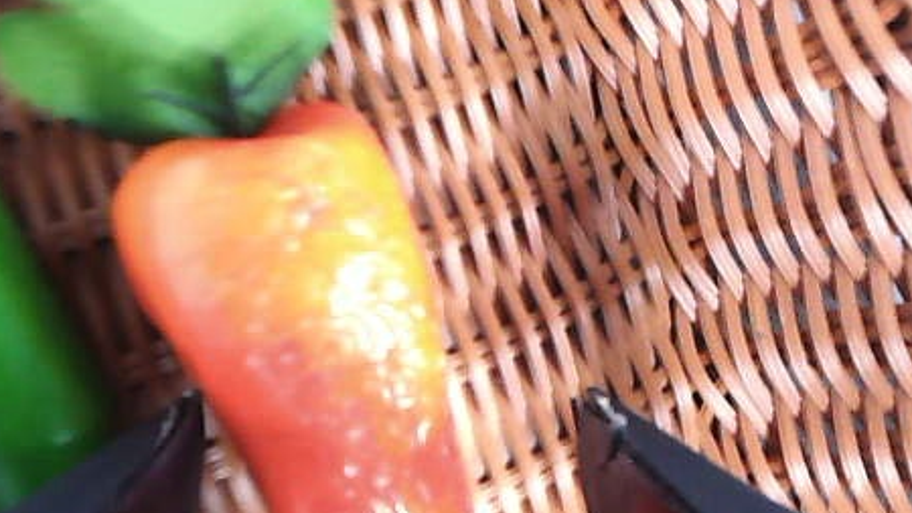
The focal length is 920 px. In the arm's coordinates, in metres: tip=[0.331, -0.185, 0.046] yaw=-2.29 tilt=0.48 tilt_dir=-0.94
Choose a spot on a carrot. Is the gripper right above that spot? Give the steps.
Carrot: pixel (325, 376)
Where the gripper would land: (391, 422)
Offset right in the picture ≈ -0.010 m
Offset up in the picture ≈ 0.007 m
Picture right, in the arm's axes = (cos(yaw), sin(yaw)) = (cos(-2.29), sin(-2.29)) = (-0.659, -0.752)
Picture up, in the arm's axes = (-sin(yaw), cos(yaw)) = (0.752, -0.659)
Move = offset right × picture right + offset up × picture up = -0.010 × (-0.659, -0.752) + 0.007 × (0.752, -0.659) = (0.012, 0.003) m
Goal = tip + move = (0.331, -0.185) + (0.012, 0.003) = (0.343, -0.182) m
Length of the move = √(0.012² + 0.003²) = 0.012 m
Lined up (within 0.02 m)? 0.012 < 0.02, so yes
